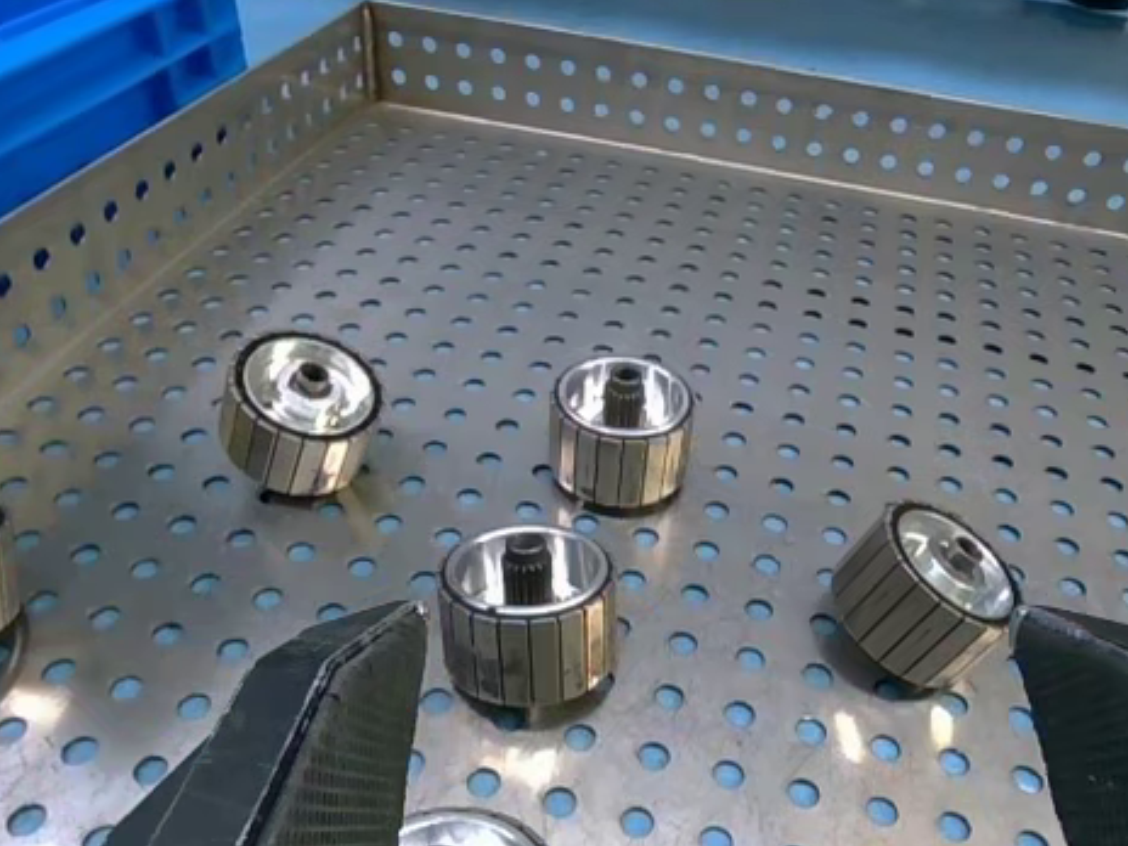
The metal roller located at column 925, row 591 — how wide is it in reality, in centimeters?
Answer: Approx. 3.5cm
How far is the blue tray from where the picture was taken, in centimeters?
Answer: Approx. 26.1cm
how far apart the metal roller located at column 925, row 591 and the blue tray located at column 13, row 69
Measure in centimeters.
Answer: Approx. 28.0cm
